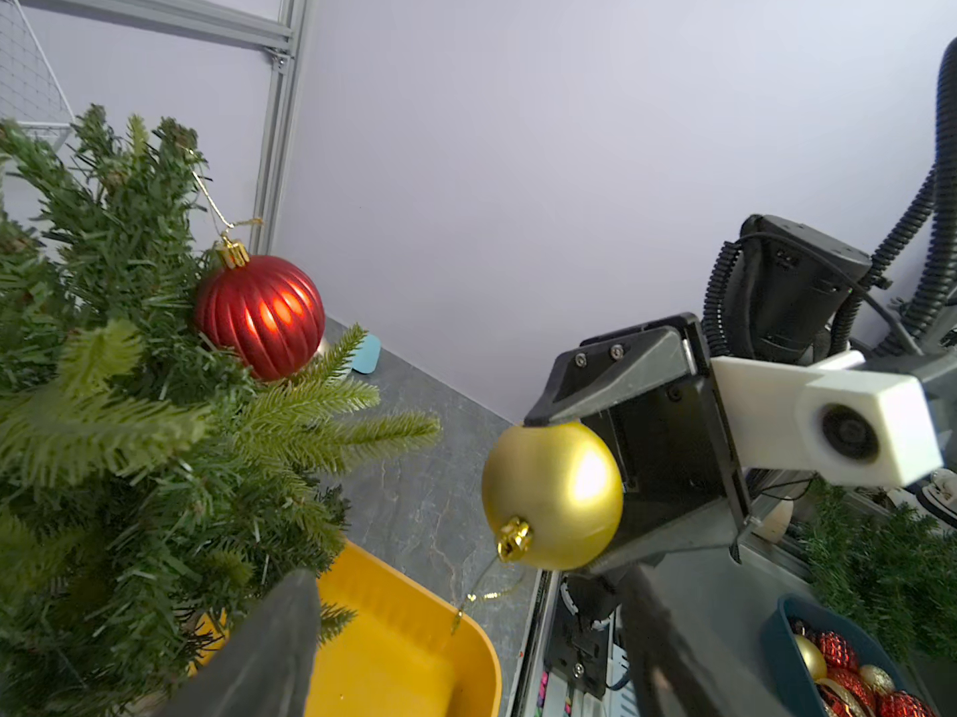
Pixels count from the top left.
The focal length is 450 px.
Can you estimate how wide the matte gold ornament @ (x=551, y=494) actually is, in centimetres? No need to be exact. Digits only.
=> 5
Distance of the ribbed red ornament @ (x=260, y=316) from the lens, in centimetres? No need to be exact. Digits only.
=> 19
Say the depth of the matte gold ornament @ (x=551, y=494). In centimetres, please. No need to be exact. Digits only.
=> 16
